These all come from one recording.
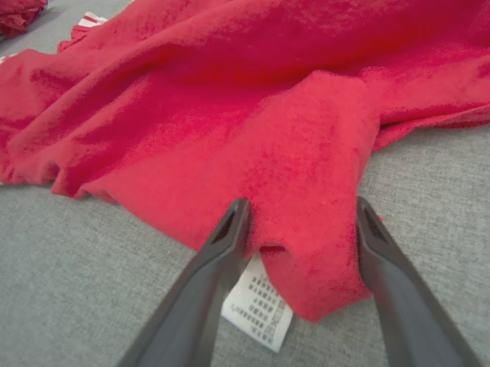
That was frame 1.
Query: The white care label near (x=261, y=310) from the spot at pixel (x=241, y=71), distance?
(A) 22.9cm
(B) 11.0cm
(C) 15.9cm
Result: (B)
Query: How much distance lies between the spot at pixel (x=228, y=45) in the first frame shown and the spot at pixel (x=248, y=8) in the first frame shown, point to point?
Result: 1.8cm
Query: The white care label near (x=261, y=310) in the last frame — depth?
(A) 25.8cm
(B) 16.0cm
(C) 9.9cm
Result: (C)
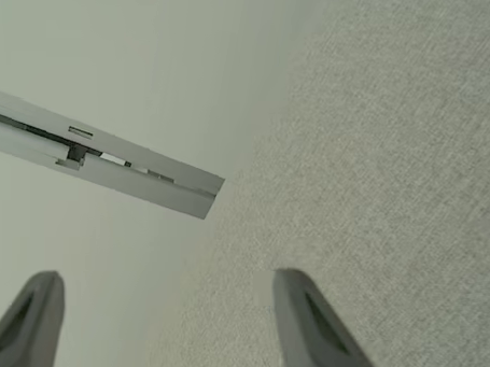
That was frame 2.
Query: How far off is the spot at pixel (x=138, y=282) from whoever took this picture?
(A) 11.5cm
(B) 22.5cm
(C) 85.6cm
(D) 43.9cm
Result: (C)
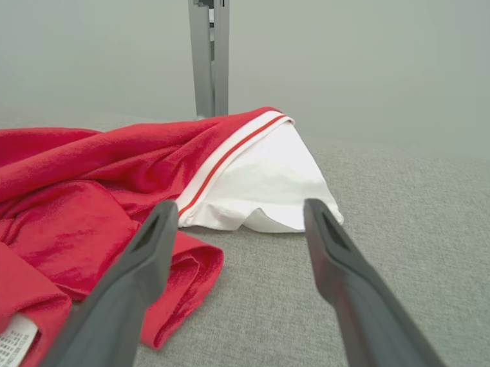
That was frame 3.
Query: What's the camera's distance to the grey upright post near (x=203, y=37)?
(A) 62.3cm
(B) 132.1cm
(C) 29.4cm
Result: (A)
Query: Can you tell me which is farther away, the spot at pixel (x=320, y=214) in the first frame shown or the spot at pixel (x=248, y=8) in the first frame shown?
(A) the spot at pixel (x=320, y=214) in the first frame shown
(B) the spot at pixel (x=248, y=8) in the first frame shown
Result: (B)
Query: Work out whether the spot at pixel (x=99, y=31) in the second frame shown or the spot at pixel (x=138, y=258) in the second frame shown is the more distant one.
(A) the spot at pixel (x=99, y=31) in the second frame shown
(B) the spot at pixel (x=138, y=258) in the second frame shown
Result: (B)
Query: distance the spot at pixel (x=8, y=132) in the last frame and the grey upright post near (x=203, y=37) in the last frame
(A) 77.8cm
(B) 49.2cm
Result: (B)
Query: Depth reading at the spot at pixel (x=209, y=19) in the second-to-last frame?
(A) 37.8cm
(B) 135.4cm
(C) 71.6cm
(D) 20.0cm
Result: (C)
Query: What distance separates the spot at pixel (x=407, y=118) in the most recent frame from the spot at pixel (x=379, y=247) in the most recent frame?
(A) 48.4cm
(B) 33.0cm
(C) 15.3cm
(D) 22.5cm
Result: (A)
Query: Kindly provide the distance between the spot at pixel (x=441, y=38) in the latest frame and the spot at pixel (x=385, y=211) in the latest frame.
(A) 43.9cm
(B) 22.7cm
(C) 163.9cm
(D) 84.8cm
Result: (A)
